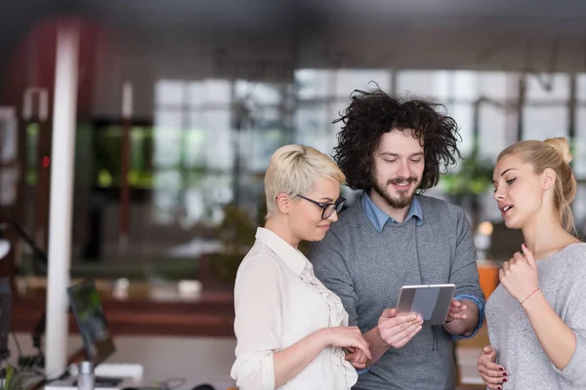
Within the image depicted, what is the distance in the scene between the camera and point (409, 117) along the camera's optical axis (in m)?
2.99

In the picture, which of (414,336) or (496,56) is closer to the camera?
(414,336)

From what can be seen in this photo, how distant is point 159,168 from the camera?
1401 centimetres

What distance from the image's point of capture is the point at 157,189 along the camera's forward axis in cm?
1410

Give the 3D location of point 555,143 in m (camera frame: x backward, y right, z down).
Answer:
(-2.79, 0.79, -0.15)

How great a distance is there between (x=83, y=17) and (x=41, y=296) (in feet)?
25.5

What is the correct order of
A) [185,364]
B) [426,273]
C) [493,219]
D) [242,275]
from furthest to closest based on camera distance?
[493,219], [185,364], [426,273], [242,275]

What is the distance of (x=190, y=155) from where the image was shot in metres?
14.0

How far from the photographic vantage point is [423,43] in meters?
13.1

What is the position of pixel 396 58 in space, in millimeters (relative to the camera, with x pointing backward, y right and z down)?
(-13062, 1452, -1934)

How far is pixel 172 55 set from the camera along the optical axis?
13.9 meters

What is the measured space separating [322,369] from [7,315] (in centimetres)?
261

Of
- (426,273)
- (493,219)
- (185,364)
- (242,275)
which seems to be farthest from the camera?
(493,219)

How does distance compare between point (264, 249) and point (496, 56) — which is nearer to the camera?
point (264, 249)

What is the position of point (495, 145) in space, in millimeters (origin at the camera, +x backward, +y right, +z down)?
(-13211, 2888, -703)

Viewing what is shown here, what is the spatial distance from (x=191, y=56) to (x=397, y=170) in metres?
11.1

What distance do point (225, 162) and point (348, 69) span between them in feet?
7.49

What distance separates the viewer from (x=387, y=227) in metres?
3.06

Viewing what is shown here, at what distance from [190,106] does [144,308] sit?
13.4 feet

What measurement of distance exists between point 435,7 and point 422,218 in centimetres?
1027

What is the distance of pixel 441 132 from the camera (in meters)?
3.08

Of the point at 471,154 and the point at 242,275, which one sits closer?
the point at 242,275

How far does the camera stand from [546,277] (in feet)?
8.52
